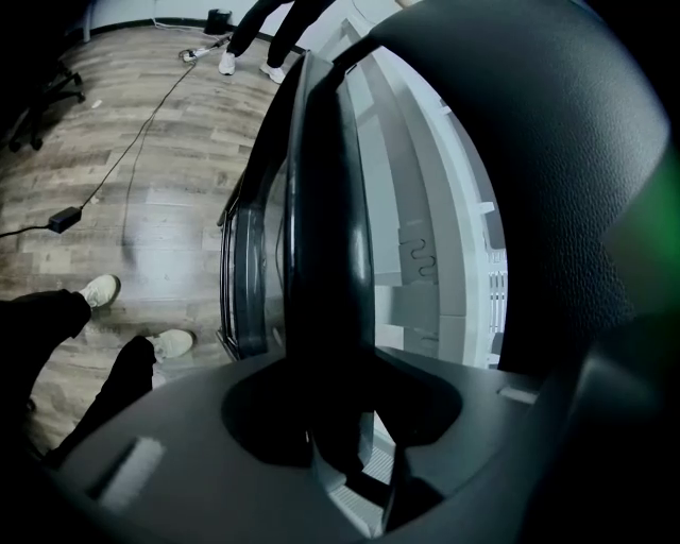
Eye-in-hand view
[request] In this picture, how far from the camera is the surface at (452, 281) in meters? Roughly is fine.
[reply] 0.12 meters
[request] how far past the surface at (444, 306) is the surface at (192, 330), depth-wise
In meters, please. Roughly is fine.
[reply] 0.37 meters
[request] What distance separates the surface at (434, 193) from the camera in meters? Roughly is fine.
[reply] 0.13 meters
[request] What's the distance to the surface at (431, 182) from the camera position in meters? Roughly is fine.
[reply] 0.13 meters
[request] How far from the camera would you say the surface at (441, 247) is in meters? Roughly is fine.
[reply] 0.13 meters
